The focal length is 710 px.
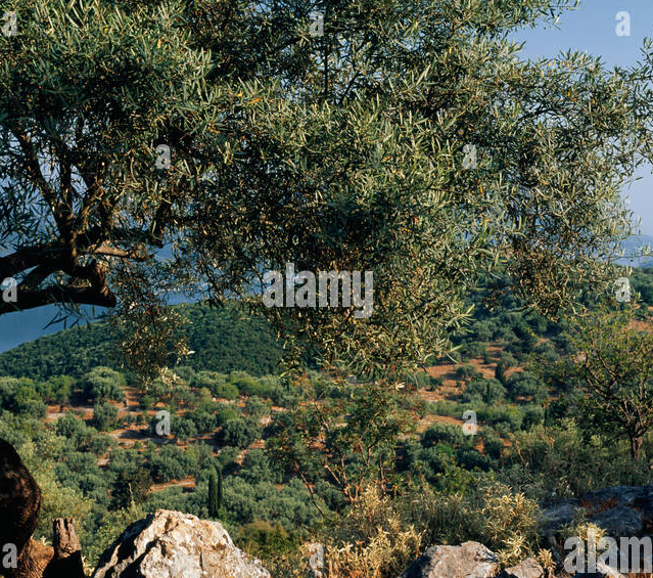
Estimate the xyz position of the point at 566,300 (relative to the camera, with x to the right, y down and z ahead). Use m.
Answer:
(2.79, 0.15, 8.28)

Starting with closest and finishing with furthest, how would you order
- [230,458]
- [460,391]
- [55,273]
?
1. [55,273]
2. [230,458]
3. [460,391]

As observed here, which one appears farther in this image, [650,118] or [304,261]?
[650,118]

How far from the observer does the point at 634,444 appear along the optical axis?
57.7 feet

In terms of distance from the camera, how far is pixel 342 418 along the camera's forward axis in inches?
815

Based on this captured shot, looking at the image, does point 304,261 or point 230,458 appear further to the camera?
point 230,458

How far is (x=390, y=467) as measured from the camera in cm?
2350

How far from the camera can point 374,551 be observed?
1084 centimetres

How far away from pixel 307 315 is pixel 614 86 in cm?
421

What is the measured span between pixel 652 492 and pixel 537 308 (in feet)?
14.4

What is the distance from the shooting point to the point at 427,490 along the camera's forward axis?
44.9 feet

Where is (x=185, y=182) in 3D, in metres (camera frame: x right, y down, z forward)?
(-1.35, -1.00, 6.86)

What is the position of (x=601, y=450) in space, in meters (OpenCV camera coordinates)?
(6.58, 3.89, 16.81)

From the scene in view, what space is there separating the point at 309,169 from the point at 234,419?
138 feet

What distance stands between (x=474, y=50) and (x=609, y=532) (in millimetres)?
7030

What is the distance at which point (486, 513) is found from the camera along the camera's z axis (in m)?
11.4

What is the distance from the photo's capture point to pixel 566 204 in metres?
7.95

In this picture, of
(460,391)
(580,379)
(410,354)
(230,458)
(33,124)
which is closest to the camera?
(33,124)

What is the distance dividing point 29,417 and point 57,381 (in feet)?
31.7

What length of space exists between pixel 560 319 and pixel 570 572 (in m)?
3.12

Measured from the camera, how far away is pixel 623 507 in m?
10.5

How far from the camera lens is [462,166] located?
715cm

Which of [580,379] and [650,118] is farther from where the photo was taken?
[580,379]
